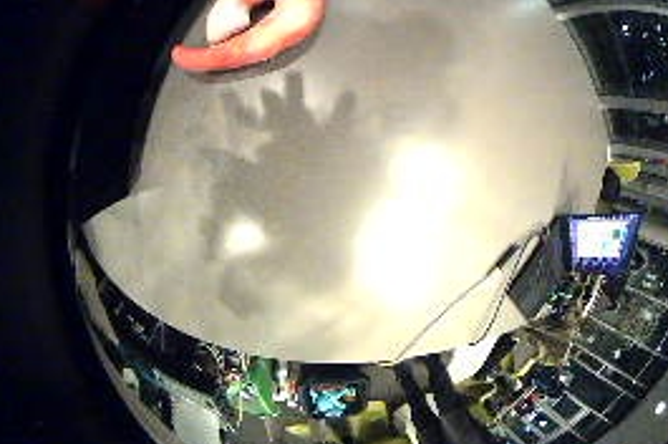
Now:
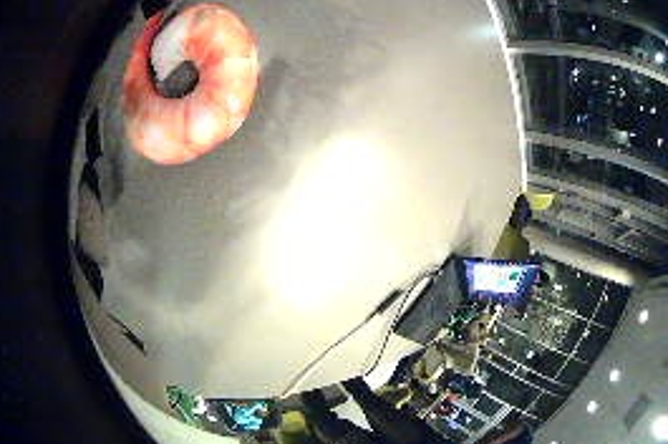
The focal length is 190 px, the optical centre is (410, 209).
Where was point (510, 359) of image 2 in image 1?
[597, 357]
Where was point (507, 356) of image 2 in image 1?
[595, 354]
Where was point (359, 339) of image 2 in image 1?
[478, 295]
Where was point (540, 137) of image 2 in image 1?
[614, 101]
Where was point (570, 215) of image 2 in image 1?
[658, 187]
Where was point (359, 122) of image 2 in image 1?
[474, 84]
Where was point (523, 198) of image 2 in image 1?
[610, 170]
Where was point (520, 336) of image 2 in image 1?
[610, 332]
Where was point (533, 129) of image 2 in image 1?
[605, 93]
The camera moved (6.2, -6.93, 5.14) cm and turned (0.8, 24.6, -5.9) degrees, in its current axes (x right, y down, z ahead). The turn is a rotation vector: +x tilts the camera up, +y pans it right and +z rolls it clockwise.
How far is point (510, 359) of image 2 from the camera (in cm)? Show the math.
Match in image 1: (597, 357)
Lens distortion: too large to triangulate
Estimated depth: about 415.0 cm
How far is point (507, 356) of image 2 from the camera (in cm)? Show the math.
Match in image 1: (595, 354)
Lens distortion: too large to triangulate
Estimated depth: about 422.5 cm
